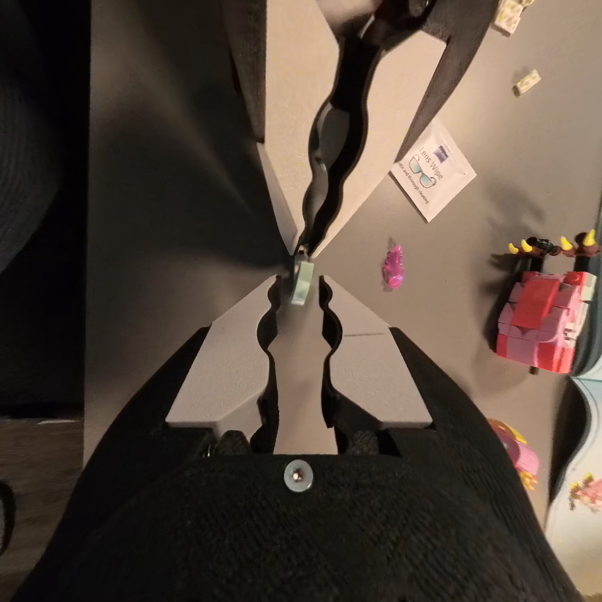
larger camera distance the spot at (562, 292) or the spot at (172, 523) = spot at (562, 292)
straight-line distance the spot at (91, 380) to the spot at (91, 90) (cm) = 15.4
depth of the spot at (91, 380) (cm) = 13.9
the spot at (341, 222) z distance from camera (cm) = 13.3
